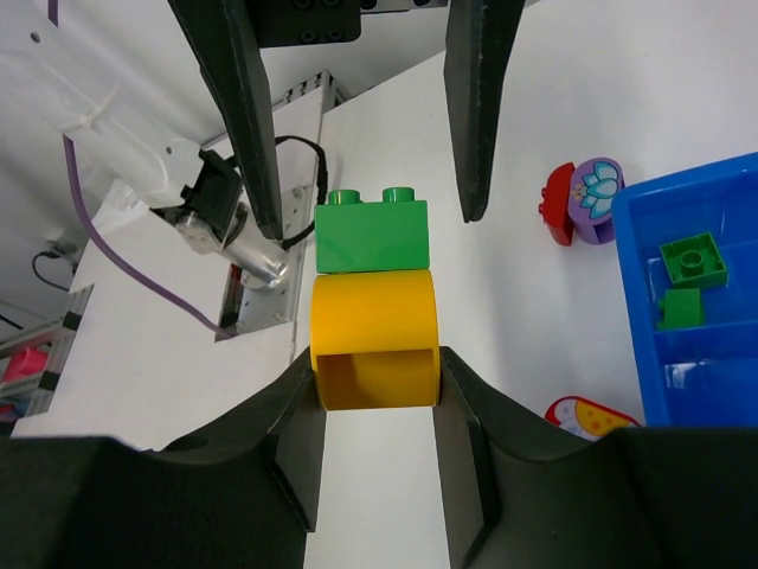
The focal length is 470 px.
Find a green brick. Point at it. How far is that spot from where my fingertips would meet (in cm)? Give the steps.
Where the fingertips would meet: at (378, 358), depth: about 14.9 cm
Green brick: at (380, 236), depth: about 13.0 cm
Forward = object depth - fingertip depth = 13.0 - 14.9 = -1.9 cm
Right of the fingertips: about 0.1 cm
Down from the fingertips: about -3.7 cm
Straight-line distance = sqrt(forward^2 + right^2 + down^2) = sqrt((-1.9)^2 + 0.1^2 + (-3.7)^2) = 4.2 cm
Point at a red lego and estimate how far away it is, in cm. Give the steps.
Pixel: (553, 208)
Edge pixels: (556, 170), (556, 241)
Span in the image = 241 - 170 = 71 px
Real span: about 6.0 cm
Distance from the camera = focal length * real span / span in the image = 470 * 6.0 / 71 = 39.7 cm
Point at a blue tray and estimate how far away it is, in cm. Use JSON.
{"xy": [699, 372], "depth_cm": 29.7}
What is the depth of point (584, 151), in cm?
42.1
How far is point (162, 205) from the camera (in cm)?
44.8
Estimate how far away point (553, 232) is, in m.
0.383
